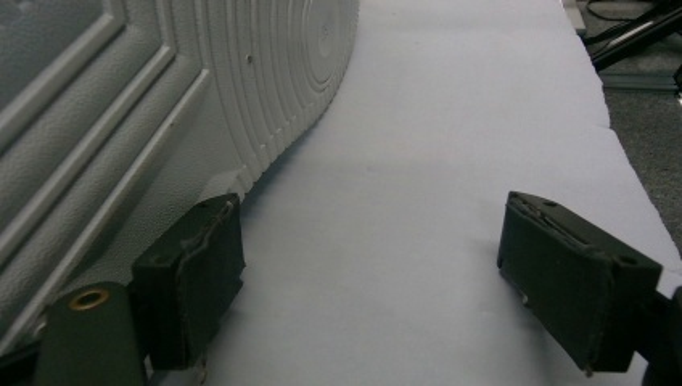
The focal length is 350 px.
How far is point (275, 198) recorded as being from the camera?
128 mm

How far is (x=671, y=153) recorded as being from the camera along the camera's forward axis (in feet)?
2.919

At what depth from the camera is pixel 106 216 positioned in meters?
0.067

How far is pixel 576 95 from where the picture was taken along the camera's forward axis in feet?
0.470

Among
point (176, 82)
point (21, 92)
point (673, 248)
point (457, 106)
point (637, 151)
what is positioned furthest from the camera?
point (637, 151)

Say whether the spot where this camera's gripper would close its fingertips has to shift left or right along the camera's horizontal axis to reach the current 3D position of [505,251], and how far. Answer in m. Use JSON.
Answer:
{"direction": "right", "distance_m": 0.033}

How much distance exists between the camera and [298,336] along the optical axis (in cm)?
9.7

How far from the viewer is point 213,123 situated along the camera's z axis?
8.8 centimetres

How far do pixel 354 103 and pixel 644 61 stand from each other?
4.550 feet

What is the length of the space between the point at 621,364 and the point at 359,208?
0.256ft

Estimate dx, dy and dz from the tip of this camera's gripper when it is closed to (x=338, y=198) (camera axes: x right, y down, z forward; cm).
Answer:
(-0.9, -0.4, 1.3)

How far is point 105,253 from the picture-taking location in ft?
0.224

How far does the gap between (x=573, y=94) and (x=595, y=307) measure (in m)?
0.116

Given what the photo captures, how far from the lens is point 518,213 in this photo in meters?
0.081

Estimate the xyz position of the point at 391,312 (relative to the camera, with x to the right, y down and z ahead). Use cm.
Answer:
(1.5, 3.4, 9.9)

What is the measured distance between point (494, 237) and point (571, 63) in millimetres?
103

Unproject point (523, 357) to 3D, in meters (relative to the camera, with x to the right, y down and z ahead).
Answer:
(0.046, 0.042, 0.088)

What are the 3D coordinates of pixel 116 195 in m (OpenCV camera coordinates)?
(-0.043, 0.001, 0.067)

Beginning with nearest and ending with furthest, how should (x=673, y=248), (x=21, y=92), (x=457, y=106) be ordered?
(x=21, y=92) < (x=673, y=248) < (x=457, y=106)

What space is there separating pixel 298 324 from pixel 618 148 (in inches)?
4.96

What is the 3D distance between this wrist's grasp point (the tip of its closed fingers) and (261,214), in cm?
3.9

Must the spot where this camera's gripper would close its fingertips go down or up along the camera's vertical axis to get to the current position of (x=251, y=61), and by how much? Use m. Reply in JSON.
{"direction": "up", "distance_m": 0.043}

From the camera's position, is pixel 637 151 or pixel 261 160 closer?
pixel 261 160

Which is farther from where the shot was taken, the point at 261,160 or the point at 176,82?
the point at 261,160

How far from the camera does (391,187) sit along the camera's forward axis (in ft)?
0.412

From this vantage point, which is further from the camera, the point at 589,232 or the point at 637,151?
the point at 637,151

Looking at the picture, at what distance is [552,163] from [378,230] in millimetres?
68
